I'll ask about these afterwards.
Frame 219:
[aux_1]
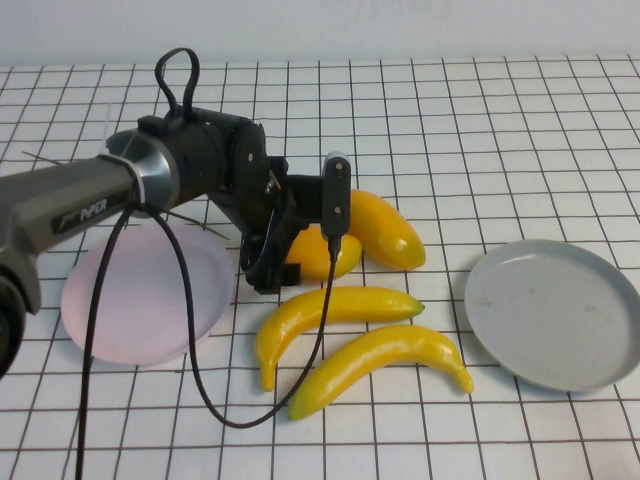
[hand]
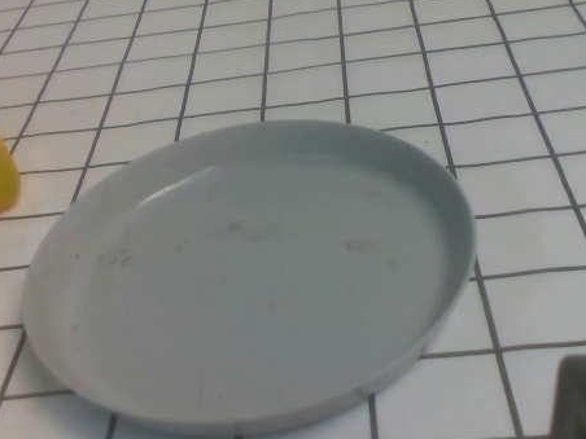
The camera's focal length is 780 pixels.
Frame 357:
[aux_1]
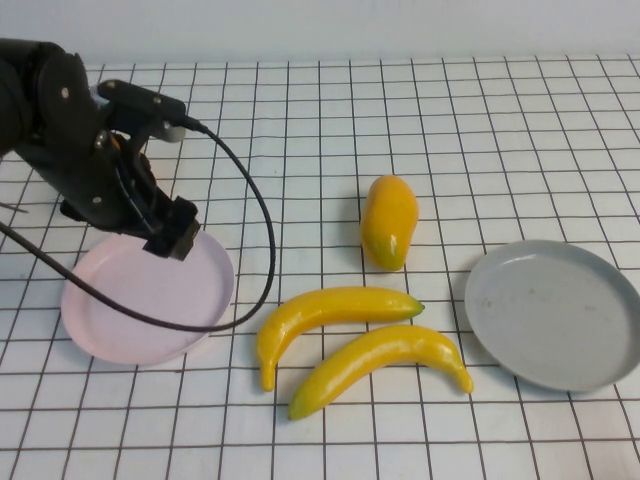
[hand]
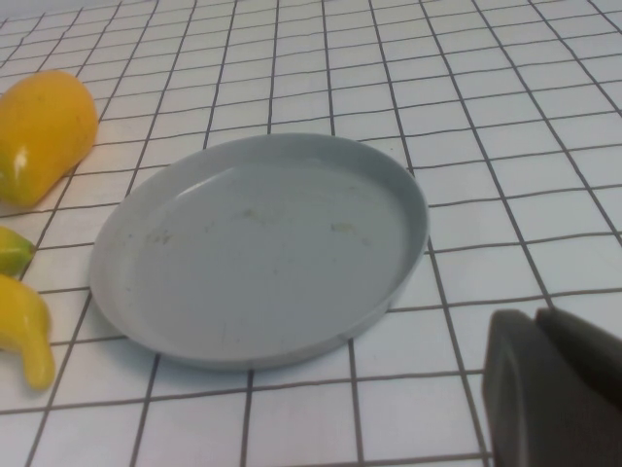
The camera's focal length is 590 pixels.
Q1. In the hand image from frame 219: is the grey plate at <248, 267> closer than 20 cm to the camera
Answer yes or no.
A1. no

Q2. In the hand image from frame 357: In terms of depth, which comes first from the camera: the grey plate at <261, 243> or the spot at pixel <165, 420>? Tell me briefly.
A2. Going with the spot at pixel <165, 420>.

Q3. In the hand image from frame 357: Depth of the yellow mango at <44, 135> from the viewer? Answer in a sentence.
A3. Its depth is about 43.0 cm.

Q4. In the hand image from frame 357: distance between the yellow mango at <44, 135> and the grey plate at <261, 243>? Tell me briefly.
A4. Around 19.0 cm, point to point.

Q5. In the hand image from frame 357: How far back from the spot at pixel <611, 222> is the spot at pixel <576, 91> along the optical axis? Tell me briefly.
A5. By about 11.7 cm.

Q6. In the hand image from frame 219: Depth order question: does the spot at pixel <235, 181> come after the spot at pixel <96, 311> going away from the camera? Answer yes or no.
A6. yes

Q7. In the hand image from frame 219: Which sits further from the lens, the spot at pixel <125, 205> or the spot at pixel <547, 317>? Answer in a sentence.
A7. The more distant is the spot at pixel <125, 205>.

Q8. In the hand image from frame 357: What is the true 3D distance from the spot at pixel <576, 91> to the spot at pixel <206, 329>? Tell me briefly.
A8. Around 34.8 cm, point to point.

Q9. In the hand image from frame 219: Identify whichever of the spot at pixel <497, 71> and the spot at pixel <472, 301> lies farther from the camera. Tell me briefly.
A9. Looks like the spot at pixel <497, 71>.

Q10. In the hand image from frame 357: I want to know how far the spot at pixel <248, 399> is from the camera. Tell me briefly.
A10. Estimated at 29.1 cm.

